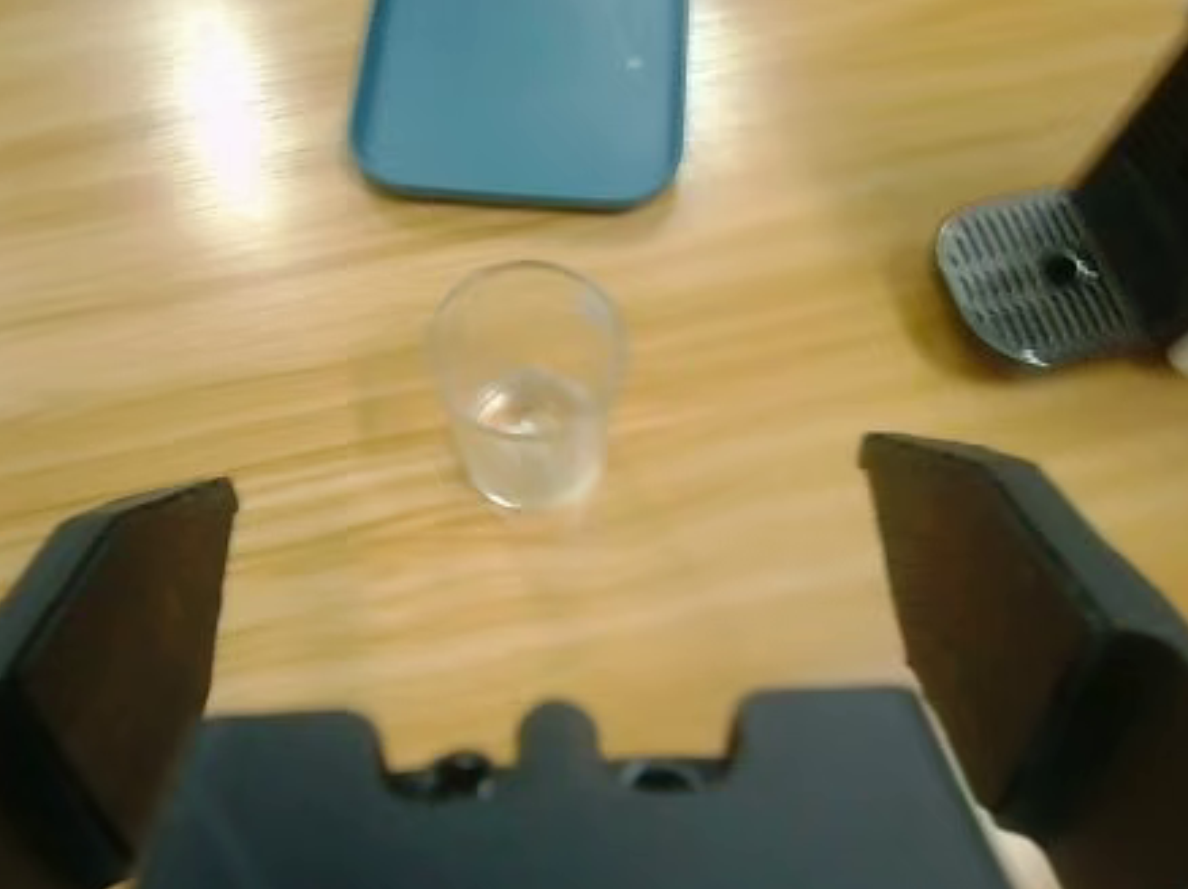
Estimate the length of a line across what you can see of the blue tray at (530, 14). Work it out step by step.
True span ~ 17.1 cm
Edge pixels: (370, 23), (684, 42)
Apparent span = sqrt((684 - 370)**2 + (42 - 23)**2) = 315 px
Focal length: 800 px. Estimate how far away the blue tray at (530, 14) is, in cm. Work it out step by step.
Depth = focal length * true span / apparent span = 800 * 17.1 / 315 = 43.4 cm
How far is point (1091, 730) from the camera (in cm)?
7.6
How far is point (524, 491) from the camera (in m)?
0.347
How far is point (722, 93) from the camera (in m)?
0.427
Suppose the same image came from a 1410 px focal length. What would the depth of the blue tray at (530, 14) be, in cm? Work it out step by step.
Depth = focal length * true span / apparent span = 1410 * 17.1 / 315 = 76.5 cm
